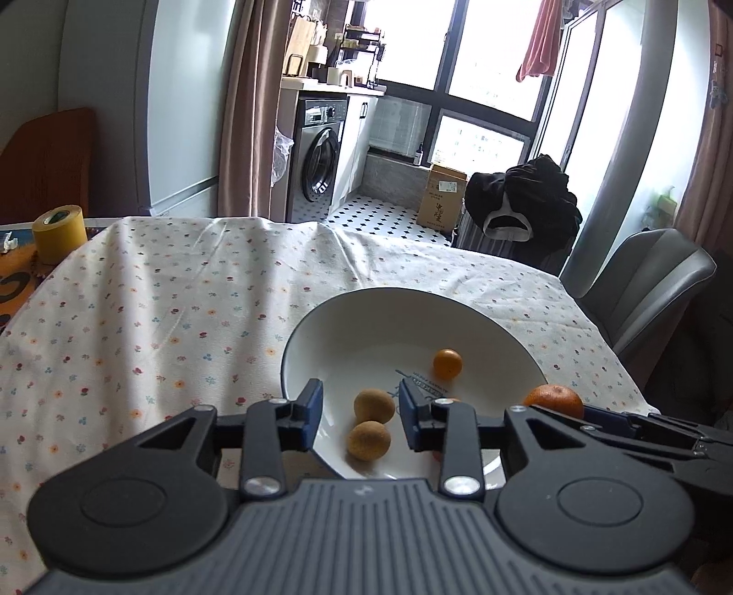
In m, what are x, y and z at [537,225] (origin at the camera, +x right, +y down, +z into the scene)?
(0.618, -0.280, 1.060)

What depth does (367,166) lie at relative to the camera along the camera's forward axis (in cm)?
270.5

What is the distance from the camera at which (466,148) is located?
2532 millimetres

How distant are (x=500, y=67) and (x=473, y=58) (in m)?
0.22

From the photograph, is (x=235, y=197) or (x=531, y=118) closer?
(x=235, y=197)

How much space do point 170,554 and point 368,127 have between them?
9.168 ft

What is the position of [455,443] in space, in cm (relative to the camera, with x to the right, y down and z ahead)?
(2.3, 3.3, 7.5)

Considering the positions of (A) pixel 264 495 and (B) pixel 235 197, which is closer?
(A) pixel 264 495

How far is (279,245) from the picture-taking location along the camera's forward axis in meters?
0.39

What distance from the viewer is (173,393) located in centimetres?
22.0

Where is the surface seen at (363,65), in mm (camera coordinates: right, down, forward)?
(20, -1894, 2199)

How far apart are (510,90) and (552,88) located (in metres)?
0.35

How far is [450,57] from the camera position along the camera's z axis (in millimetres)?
2076

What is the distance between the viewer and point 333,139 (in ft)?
6.02

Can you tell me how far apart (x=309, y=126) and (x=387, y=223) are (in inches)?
40.93

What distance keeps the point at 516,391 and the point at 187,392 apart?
0.859 ft

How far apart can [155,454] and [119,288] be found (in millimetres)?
296

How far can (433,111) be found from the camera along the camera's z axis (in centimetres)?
238.7

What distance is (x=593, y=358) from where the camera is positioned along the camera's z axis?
13.85 inches

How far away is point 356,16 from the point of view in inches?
81.34

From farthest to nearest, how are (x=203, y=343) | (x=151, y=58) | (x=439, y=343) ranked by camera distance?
(x=151, y=58), (x=439, y=343), (x=203, y=343)

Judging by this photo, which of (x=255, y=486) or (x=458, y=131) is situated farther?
(x=458, y=131)

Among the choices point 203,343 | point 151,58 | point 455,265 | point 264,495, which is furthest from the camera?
point 151,58
